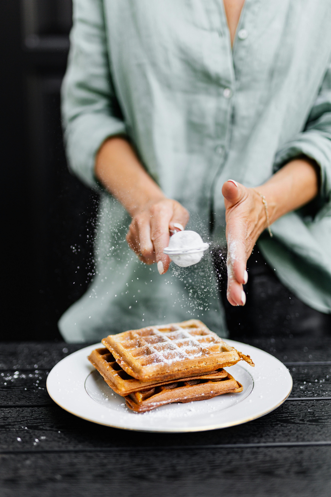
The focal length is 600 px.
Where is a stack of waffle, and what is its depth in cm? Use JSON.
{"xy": [167, 365], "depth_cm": 61.1}
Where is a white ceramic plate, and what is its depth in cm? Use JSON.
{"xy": [171, 417], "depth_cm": 57.8}
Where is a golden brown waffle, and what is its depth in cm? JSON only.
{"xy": [171, 352], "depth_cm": 64.4}
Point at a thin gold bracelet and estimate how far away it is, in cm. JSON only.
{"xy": [266, 211], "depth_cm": 78.2}
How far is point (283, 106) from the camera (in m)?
0.878
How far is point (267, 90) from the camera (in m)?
0.884
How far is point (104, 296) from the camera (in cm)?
95.3
